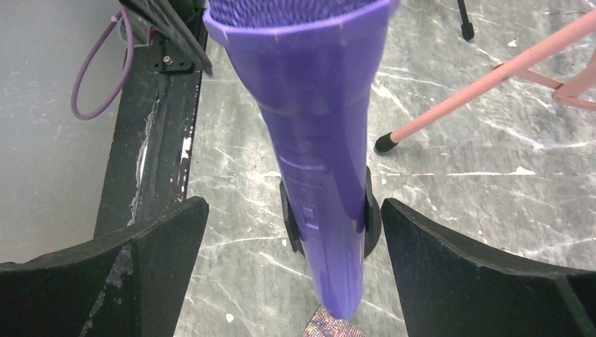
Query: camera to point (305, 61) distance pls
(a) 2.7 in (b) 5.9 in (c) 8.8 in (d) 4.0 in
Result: a
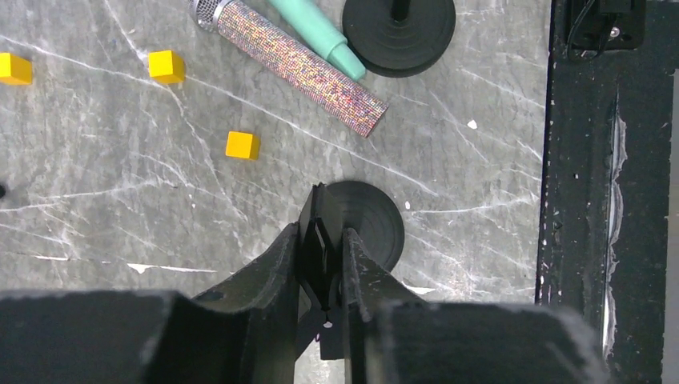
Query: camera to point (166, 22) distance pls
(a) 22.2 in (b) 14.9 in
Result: b
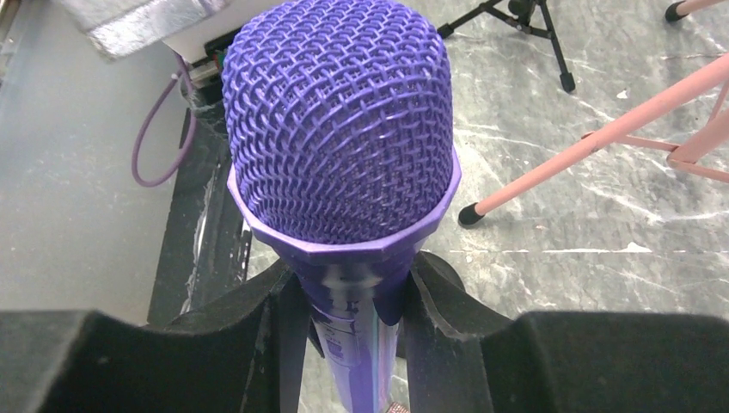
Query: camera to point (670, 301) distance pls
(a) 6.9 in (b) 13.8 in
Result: b
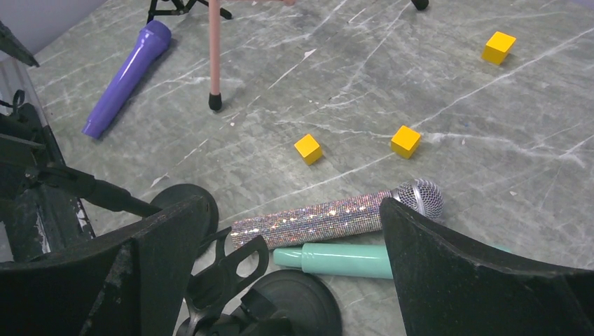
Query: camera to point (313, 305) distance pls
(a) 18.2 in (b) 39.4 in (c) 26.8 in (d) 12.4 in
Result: d
